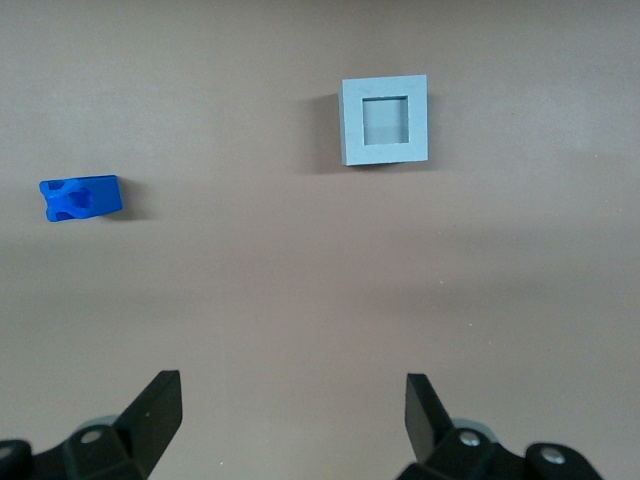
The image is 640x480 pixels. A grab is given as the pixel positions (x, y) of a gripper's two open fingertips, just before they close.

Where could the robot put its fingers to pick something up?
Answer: [[62, 170], [81, 225]]

